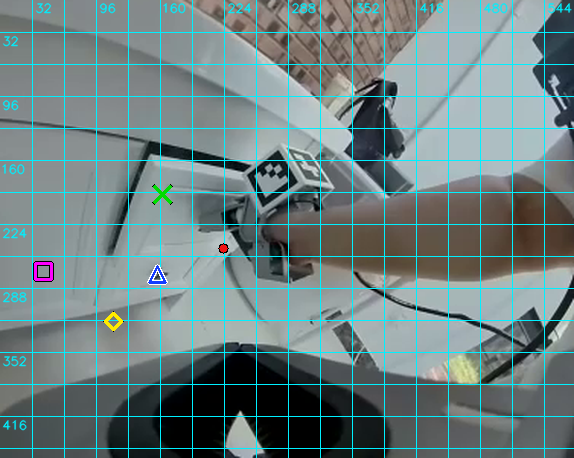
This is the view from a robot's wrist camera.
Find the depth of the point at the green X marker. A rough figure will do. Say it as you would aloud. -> two hundred ninety-eight millimetres
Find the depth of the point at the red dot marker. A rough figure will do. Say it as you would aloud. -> six hundred nine millimetres
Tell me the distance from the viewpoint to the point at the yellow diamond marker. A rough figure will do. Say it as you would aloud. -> five hundred eighty millimetres
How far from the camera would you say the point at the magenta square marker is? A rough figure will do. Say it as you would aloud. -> two hundred forty-eight millimetres
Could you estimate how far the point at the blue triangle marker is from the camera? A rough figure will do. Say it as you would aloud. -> four hundred eighty-eight millimetres
